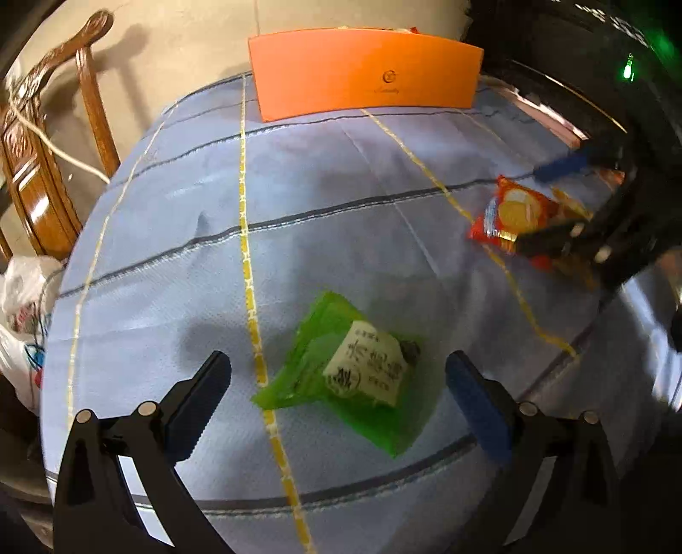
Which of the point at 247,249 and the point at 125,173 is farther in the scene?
the point at 125,173

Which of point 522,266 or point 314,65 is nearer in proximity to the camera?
point 522,266

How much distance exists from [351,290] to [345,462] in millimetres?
82

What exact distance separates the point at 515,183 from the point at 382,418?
17.1 cm

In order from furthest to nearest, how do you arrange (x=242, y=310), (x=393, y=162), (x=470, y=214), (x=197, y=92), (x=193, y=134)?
(x=197, y=92)
(x=193, y=134)
(x=393, y=162)
(x=470, y=214)
(x=242, y=310)

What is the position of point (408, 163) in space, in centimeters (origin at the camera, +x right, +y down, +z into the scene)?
(6.0, -10.1, 20.1)

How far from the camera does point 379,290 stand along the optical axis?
0.133 meters

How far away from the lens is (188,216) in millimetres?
163

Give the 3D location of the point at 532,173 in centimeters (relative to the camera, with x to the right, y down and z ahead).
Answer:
(21.4, -12.1, 21.3)

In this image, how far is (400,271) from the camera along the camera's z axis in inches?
5.47

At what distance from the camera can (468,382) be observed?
82 millimetres

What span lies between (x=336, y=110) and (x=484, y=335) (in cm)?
29.3

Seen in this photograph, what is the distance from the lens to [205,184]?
7.29 inches

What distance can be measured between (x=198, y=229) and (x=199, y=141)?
165mm

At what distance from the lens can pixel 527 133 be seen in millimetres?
281

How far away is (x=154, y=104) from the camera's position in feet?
1.190

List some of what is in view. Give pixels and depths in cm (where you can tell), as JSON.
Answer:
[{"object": "green packet", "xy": [354, 377]}, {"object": "blue tablecloth", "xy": [324, 221], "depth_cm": 15.8}, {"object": "orange box", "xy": [367, 78], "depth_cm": 24.7}, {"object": "wooden chair", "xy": [44, 186]}, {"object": "white plastic bag", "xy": [21, 306]}]

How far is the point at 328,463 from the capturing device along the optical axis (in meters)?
0.087
